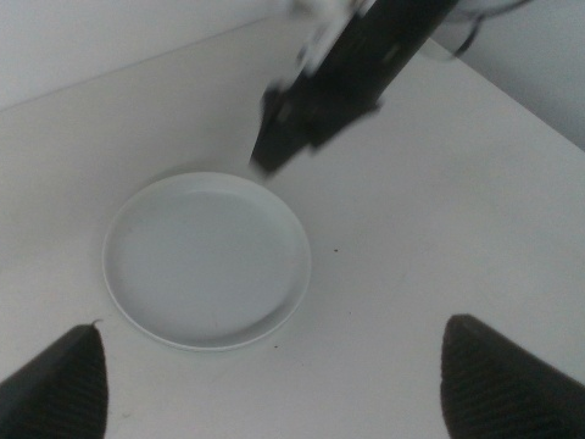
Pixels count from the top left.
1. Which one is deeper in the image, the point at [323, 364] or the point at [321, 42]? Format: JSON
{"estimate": "point at [323, 364]"}
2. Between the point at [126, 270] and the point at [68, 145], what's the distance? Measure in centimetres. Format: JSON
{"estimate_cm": 18.4}
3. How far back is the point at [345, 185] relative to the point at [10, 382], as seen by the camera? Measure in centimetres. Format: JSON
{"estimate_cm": 54.5}
